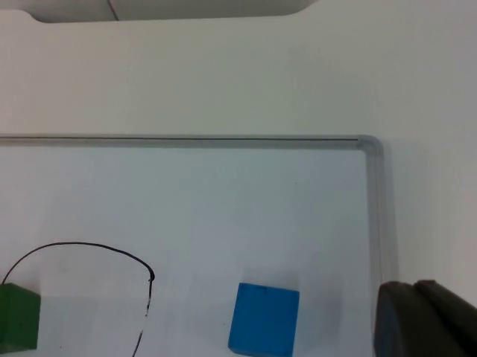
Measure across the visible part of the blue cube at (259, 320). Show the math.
Actual span ≈ 4.8 cm
Opposite edges: (233, 317), (295, 326)
Span in pixels = √((295 − 233)² + (326 − 317)²) = 63 px
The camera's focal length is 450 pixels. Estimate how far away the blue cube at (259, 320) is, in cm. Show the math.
Distance = focal length × actual span ÷ span in pixels = 450 × 4.8 ÷ 63 = 34.3 cm
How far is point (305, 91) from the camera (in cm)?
51.4
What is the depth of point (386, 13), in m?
0.551
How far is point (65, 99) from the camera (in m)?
0.558
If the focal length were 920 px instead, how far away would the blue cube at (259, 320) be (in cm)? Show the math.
Distance = focal length × actual span ÷ span in pixels = 920 × 4.8 ÷ 63 = 70.1 cm
